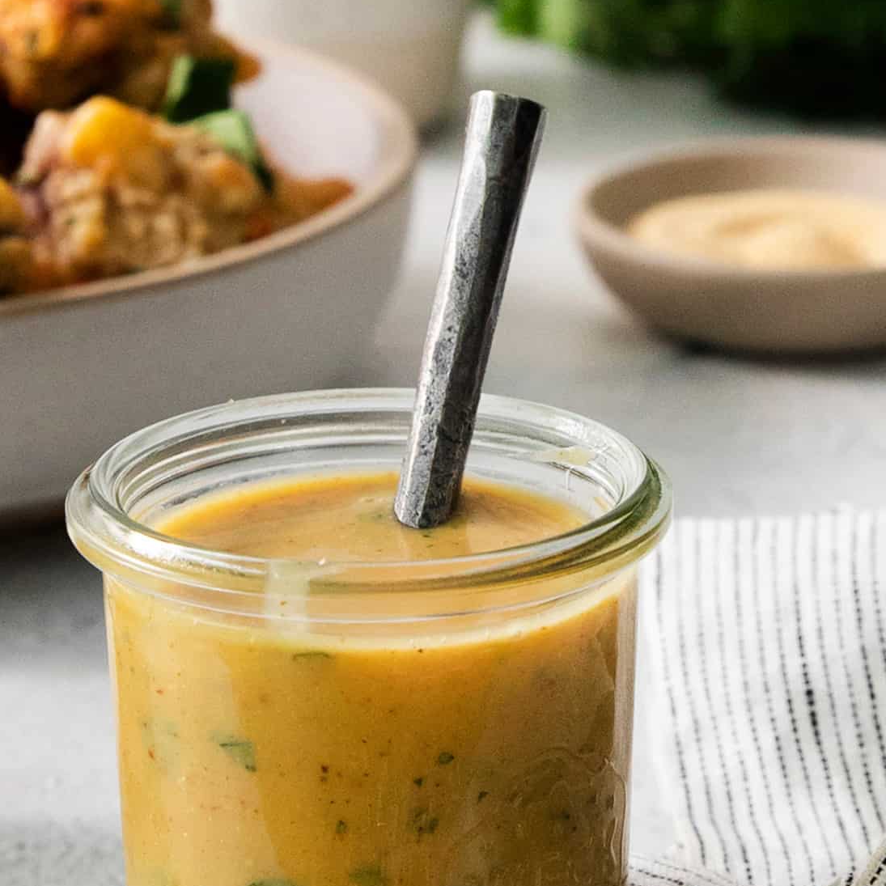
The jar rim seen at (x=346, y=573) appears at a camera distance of 35.5 cm.
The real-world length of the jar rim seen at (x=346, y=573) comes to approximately 6.9 cm.
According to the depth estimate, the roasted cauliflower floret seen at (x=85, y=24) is 59.6 cm from the camera.
